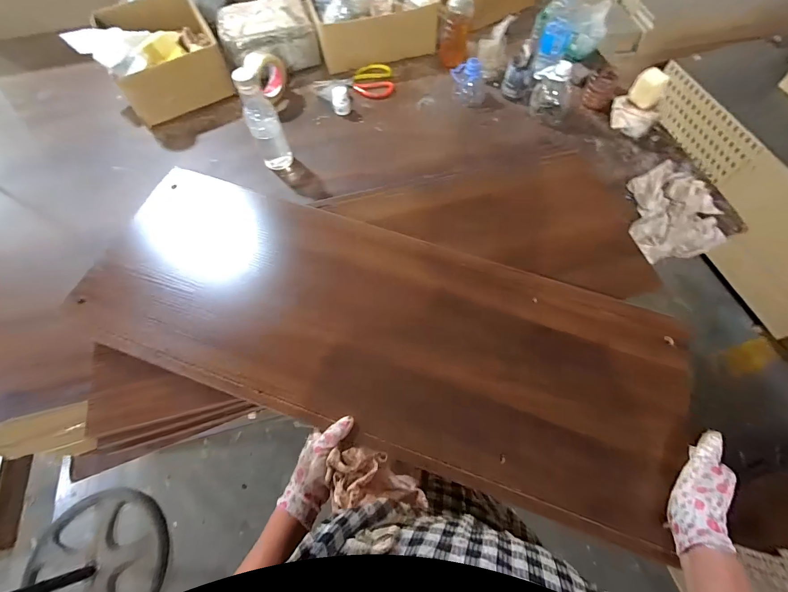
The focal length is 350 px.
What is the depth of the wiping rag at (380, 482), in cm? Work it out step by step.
Opposite edges: (326, 482), (418, 479)
Actual span ≈ 11.6 cm
Apparent span = √((418 - 326)² + (482 - 479)²) = 92 px
Distance from the camera = focal length · actual span / apparent span = 350 · 11.6 / 92 = 44.1 cm
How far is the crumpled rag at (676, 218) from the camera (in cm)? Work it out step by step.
Opposite edges: (647, 171), (695, 256)
Actual span ≈ 20.7 cm
Apparent span = √((695 - 647)² + (256 - 171)²) = 98 px
Distance from the camera = focal length · actual span / apparent span = 350 · 20.7 / 98 = 73.9 cm
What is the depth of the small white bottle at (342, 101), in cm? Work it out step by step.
Opposite edges: (339, 85), (342, 116)
Actual span ≈ 7.8 cm
Apparent span = √((342 - 339)² + (116 - 85)²) = 31 px
Distance from the camera = focal length · actual span / apparent span = 350 · 7.8 / 31 = 88.1 cm
